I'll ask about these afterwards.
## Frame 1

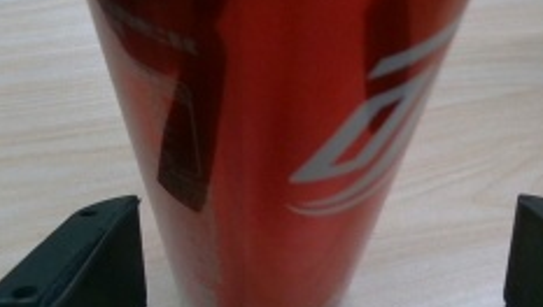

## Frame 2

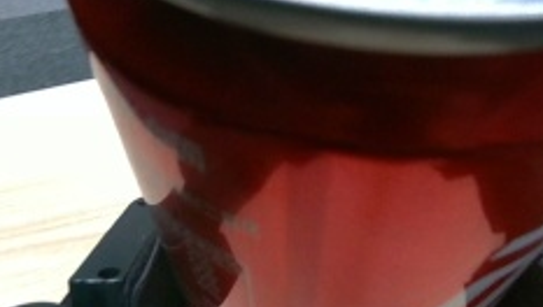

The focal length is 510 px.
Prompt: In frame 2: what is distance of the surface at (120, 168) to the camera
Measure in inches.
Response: I'd say 10.4 in.

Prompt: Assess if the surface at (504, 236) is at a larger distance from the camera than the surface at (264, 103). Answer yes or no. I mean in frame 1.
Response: Yes

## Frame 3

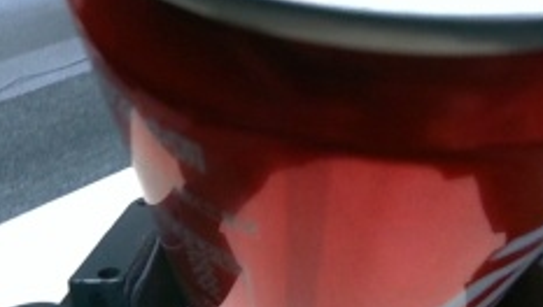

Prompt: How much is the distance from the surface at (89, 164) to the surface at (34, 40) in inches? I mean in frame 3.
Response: Roughly 24.8 in in a straight line.

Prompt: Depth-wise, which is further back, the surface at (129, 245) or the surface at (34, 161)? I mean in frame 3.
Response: The surface at (34, 161).

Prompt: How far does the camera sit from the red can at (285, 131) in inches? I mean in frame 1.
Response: Somewhere near 2.7 in.

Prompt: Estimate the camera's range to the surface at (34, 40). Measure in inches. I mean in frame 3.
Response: About 67.3 in from the camera.

